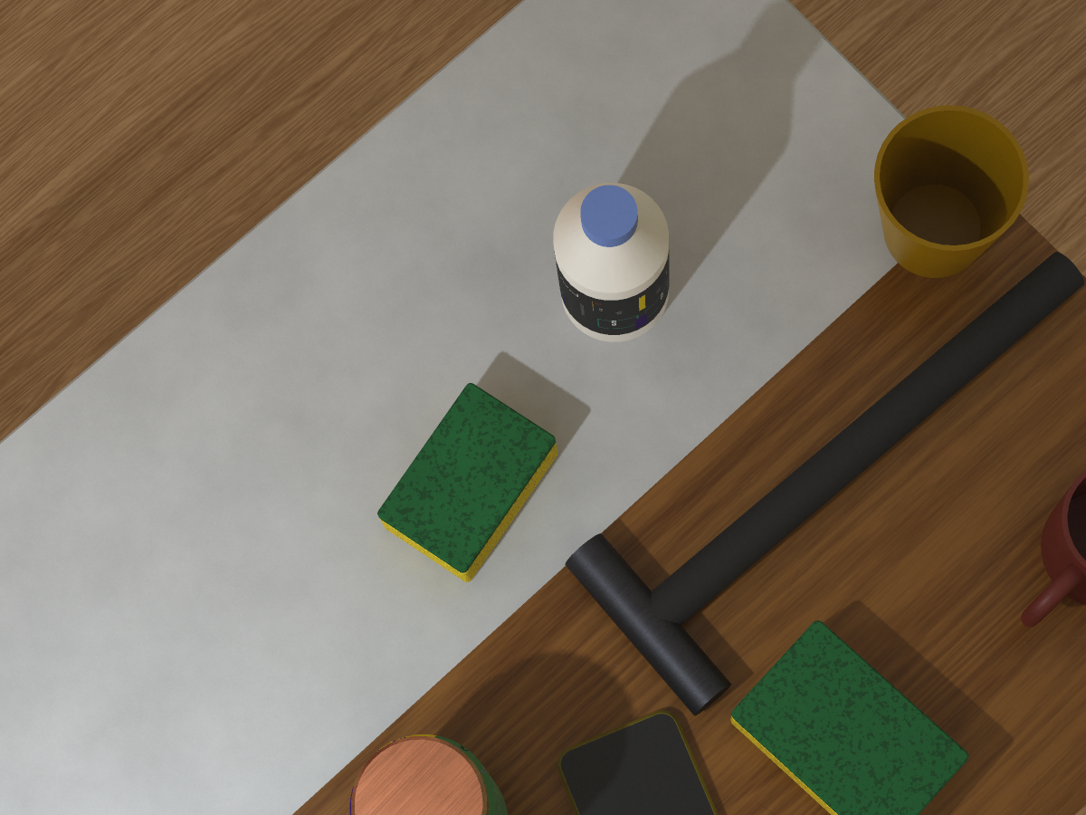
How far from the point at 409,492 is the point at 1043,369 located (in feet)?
1.20

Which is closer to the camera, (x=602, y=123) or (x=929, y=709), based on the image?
(x=929, y=709)

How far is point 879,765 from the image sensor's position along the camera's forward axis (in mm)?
1312

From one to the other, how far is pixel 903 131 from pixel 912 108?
2.794ft

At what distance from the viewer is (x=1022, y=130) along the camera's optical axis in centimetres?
216.7

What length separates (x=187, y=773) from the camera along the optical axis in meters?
1.36

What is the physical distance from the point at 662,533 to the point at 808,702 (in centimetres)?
13.0

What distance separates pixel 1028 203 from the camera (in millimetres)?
2150

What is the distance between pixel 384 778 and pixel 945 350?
40.2cm

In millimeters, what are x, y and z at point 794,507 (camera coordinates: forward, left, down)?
(1355, -139, 55)

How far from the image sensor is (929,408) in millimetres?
1370

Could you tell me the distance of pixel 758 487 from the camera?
1383 millimetres

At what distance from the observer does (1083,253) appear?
7.008 feet

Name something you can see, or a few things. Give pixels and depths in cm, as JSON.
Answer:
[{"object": "sponge", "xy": [468, 482], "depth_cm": 135.7}, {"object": "mug", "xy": [1062, 554], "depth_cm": 131.0}]

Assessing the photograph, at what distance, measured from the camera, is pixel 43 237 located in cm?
218.9

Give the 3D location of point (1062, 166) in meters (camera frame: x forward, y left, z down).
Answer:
(2.157, -0.457, -0.212)

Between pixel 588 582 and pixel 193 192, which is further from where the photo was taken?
pixel 193 192
